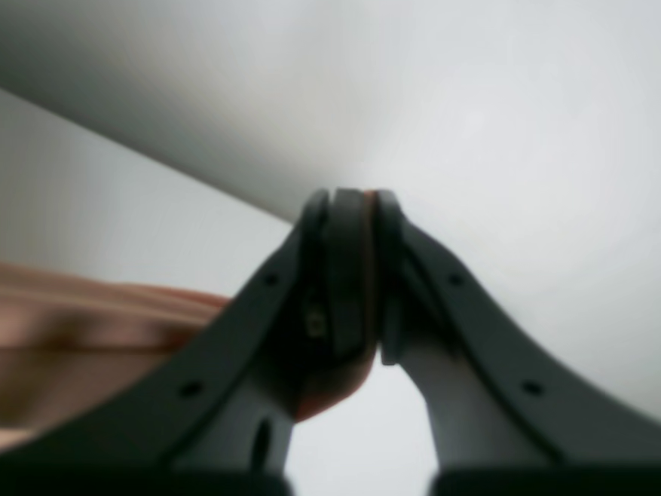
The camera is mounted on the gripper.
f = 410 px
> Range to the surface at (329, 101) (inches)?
19.3
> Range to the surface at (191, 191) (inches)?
22.6
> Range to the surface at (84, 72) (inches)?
22.3
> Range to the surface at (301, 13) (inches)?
16.4
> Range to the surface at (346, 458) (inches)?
19.8
